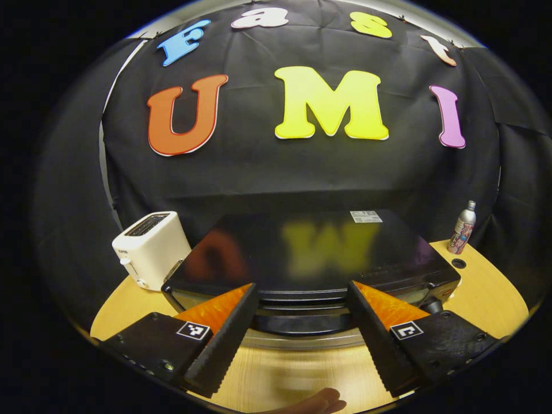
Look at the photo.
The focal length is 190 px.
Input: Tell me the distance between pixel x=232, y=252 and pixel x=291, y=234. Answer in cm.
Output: 8.1
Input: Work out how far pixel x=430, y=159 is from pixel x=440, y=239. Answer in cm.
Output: 37.4
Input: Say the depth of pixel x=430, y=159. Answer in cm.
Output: 41.0
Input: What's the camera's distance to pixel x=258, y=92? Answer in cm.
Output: 42.8
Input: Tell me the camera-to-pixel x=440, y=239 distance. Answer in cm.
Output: 50.1
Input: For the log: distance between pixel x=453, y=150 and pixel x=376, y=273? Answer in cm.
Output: 63.3
